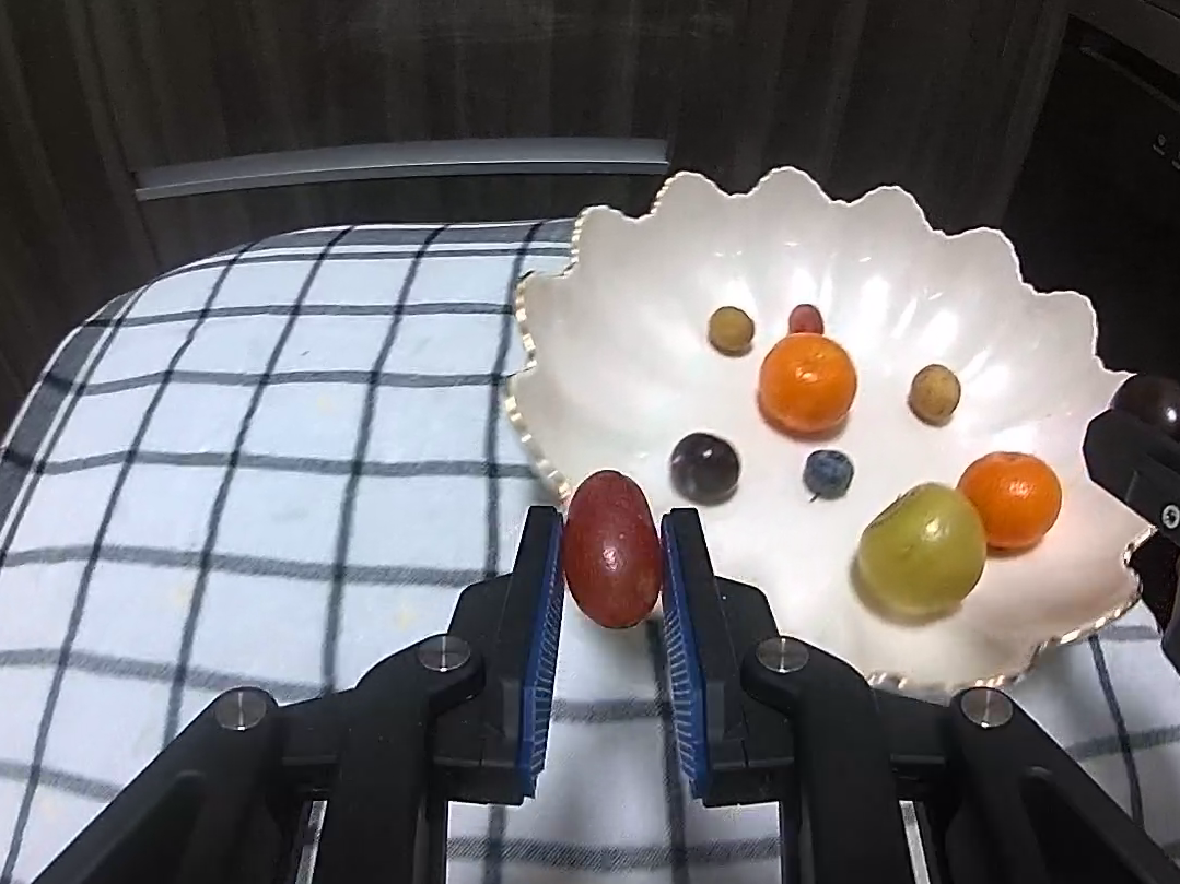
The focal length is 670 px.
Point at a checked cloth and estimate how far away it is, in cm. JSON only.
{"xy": [236, 435], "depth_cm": 28.3}
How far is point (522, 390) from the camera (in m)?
0.231
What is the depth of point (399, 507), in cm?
26.6
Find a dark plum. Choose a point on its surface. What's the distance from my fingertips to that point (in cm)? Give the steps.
Where the fingertips would meet: pixel (609, 533), depth: about 13.1 cm
Dark plum: pixel (704, 464), depth: about 26.1 cm
Forward = object depth - fingertip depth = 26.1 - 13.1 = 13.0 cm
Right of the fingertips: about 3.7 cm
Down from the fingertips: about 0.7 cm
Distance = sqrt(forward^2 + right^2 + down^2) = sqrt(13.0^2 + 3.7^2 + 0.7^2) = 13.5 cm
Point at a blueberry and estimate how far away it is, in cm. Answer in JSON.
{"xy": [829, 473], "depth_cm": 26.7}
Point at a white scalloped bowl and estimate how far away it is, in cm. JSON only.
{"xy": [1001, 293], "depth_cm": 31.6}
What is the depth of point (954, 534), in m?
0.207
